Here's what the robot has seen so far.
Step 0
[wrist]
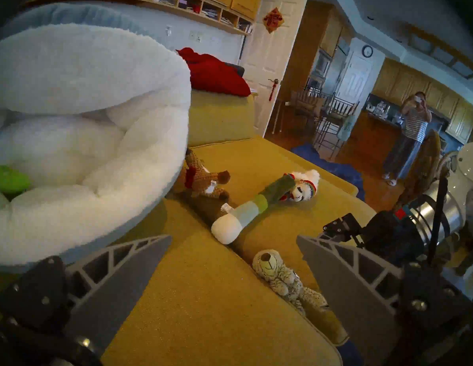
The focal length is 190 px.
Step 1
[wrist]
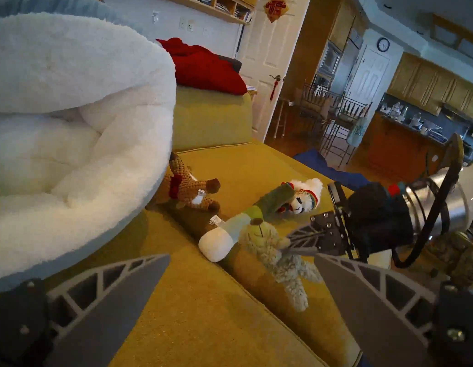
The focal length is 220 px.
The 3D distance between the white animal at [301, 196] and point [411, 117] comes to four hundred ninety-nine centimetres.
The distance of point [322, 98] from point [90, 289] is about three hundred sixty-eight centimetres.
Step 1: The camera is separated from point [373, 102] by four hundred forty-eight centimetres.
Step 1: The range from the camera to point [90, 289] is seven centimetres.
